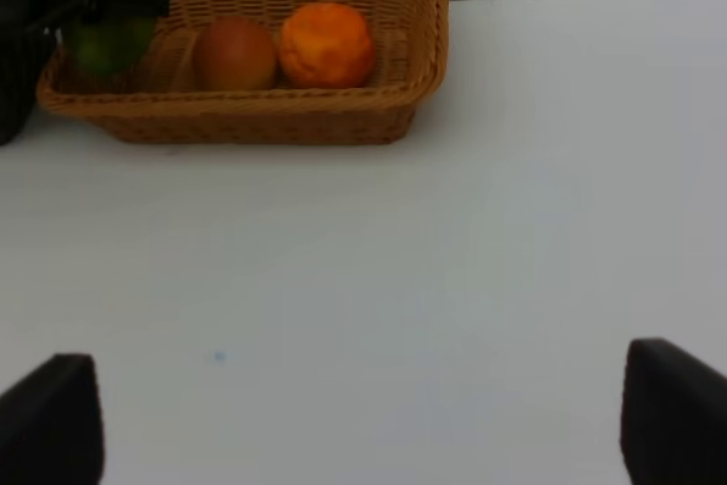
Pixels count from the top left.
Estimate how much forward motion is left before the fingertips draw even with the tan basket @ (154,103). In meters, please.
0.393 meters

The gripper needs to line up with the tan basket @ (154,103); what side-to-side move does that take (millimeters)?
127 millimeters left

